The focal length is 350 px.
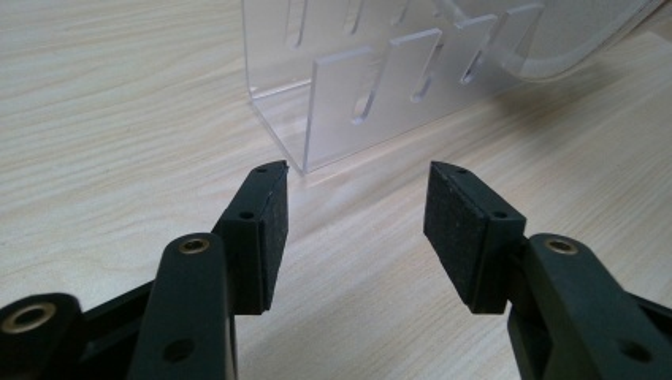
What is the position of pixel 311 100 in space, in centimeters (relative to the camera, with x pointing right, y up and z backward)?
(-1.0, 3.7, -14.0)

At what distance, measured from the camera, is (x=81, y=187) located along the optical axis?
0.522ft

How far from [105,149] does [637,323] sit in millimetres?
208

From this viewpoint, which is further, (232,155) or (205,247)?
(232,155)

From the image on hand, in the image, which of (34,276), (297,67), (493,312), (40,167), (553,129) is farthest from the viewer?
(553,129)

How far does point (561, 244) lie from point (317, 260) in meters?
0.101

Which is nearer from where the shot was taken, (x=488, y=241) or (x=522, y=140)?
(x=488, y=241)

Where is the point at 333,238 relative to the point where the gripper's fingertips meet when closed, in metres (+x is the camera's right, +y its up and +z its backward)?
(-0.011, -0.021, -0.051)

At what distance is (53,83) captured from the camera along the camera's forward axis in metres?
0.194

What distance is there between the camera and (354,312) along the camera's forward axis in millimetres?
144

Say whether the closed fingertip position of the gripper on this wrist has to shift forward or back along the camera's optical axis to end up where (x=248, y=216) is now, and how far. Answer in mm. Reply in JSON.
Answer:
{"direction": "back", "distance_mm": 30}

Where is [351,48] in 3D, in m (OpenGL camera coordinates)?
(0.010, 0.092, -0.222)

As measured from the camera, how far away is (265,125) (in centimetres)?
19.8

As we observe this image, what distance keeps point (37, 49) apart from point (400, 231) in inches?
9.53

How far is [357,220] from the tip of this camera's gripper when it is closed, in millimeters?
60

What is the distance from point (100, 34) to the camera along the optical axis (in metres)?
0.226

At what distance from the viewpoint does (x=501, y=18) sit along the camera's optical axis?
0.172 m

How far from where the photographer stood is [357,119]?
17.1cm

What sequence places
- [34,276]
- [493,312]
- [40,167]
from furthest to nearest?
1. [40,167]
2. [34,276]
3. [493,312]

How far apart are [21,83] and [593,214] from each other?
0.330 meters

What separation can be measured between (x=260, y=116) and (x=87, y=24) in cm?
14.3

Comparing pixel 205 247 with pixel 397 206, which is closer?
pixel 205 247

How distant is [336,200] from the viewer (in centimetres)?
17.5

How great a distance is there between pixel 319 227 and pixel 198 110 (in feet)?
0.332

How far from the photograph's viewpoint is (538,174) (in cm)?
20.6

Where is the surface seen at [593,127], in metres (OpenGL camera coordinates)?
(0.182, 0.044, -0.241)

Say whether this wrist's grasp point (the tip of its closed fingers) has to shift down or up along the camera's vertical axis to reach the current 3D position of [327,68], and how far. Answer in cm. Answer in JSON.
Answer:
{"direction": "up", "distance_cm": 4.8}
